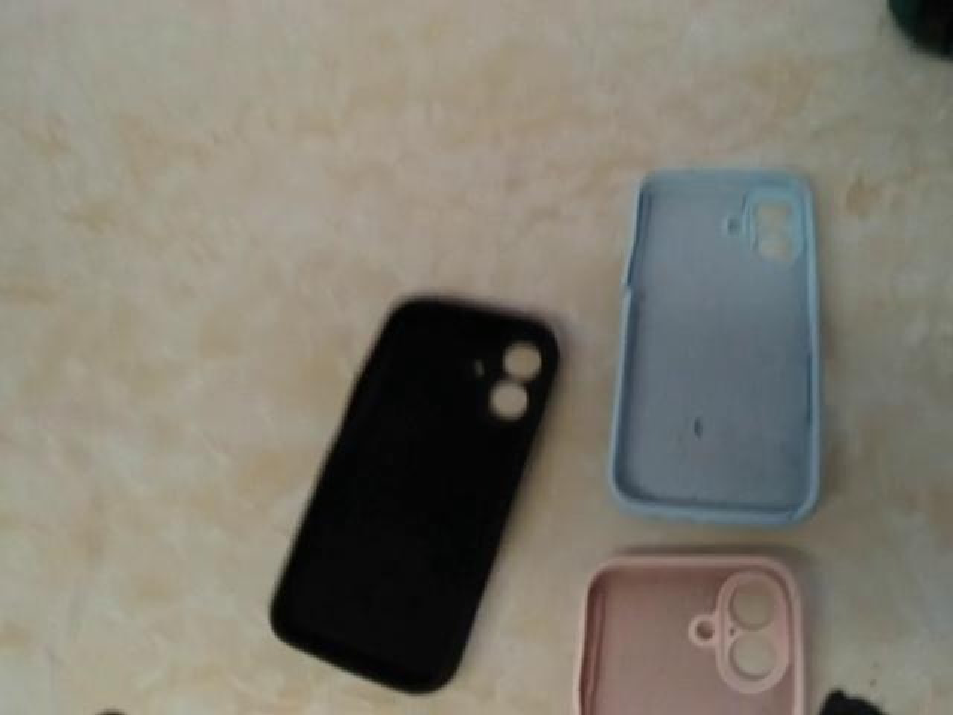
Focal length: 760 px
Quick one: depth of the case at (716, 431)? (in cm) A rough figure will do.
Its depth is about 27 cm.
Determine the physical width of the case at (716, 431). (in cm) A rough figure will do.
About 8 cm across.
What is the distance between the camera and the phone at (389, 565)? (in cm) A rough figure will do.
It's about 28 cm away.
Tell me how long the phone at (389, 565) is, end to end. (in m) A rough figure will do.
It's about 0.15 m long.
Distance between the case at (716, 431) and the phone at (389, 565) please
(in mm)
Looks like 132 mm.
